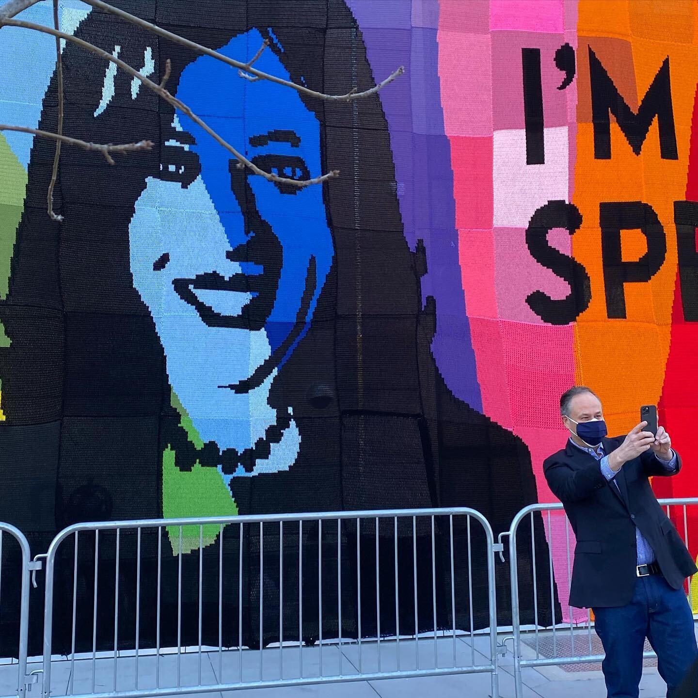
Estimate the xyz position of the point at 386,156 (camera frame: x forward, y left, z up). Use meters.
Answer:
(6.53, -0.31, 1.58)

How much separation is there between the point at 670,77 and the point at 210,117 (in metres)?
4.04

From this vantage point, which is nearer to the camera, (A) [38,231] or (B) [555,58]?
(A) [38,231]

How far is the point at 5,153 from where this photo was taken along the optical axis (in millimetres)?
5852

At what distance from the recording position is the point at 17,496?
218 inches

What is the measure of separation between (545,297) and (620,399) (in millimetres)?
1037

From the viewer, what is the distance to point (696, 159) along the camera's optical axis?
6.95 meters

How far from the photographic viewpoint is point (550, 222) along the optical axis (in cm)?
666

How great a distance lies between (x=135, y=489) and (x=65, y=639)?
3.58 ft

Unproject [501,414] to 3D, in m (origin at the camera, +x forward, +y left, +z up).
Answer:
(6.38, -1.22, -0.53)

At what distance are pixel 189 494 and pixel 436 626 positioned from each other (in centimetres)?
199

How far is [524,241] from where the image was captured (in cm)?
660

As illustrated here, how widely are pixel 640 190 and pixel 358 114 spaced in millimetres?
2501

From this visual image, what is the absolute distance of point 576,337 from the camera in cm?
655

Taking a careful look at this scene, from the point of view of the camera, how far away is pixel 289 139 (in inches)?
251

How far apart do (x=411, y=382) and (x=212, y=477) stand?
1691mm

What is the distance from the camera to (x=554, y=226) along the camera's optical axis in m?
6.66

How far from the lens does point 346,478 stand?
6.07 m

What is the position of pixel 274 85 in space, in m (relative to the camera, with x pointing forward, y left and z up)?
(6.46, 0.61, 2.14)

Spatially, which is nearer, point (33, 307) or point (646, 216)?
point (33, 307)
